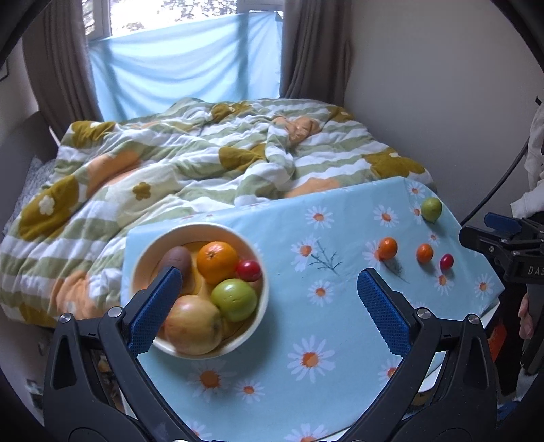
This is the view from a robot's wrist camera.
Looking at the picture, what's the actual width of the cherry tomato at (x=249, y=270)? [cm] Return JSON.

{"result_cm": 3.1}

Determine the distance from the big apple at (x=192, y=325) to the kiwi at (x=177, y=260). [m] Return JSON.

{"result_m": 0.108}

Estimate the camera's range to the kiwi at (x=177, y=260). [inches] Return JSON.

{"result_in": 10.3}

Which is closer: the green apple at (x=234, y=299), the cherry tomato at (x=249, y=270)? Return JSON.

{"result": "green apple"}

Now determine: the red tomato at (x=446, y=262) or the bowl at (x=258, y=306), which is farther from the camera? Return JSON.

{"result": "red tomato"}

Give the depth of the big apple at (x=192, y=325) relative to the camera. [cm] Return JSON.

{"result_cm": 17.7}

